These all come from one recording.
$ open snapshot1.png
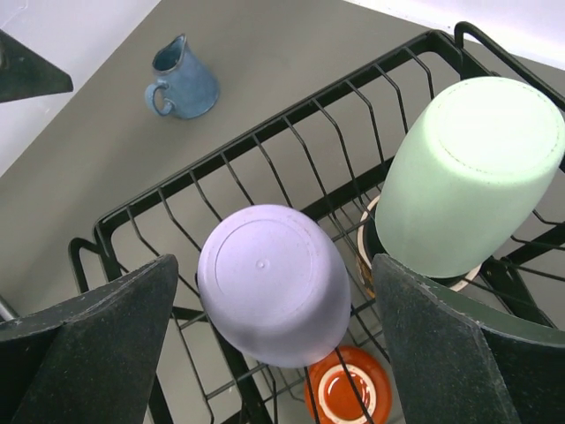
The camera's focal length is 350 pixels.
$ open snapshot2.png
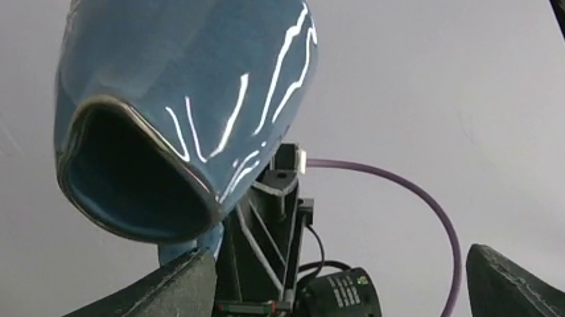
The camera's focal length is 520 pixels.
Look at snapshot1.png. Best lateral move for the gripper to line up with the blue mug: left.
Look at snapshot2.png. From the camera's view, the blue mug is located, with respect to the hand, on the left.
